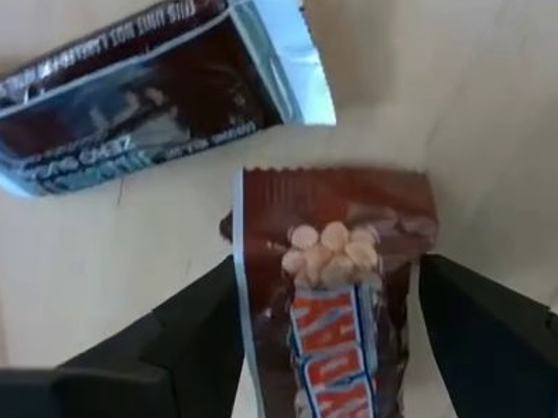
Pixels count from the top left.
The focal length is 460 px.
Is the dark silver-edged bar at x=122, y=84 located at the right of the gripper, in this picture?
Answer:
No.
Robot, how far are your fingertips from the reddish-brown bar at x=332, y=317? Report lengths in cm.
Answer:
2.0 cm.
